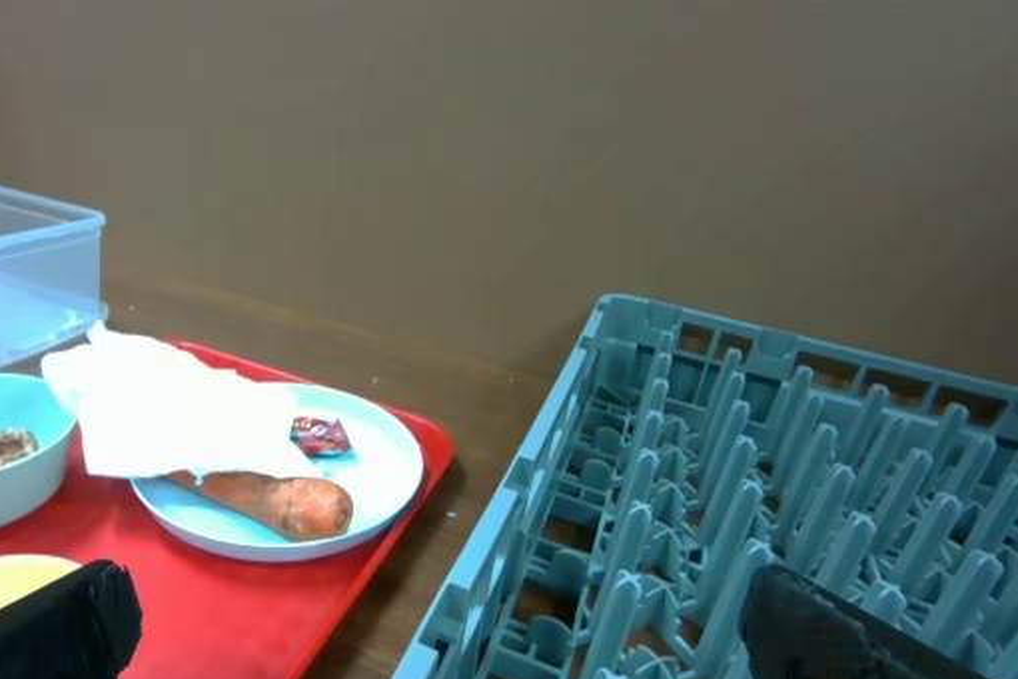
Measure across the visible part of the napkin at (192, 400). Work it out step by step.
Actual size ≈ 13.8 cm
Edge pixels: (58, 400), (296, 400)
Apparent size = 296 - 58 = 238 px
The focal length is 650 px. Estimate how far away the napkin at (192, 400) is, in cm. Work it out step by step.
Depth = focal length · actual size / apparent size = 650 · 13.8 / 238 = 37.7 cm
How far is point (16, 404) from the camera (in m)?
0.402
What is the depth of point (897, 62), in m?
0.455
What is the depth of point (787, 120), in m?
0.491
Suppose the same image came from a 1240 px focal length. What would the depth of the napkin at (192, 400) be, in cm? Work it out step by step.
Depth = focal length · actual size / apparent size = 1240 · 13.8 / 238 = 71.9 cm
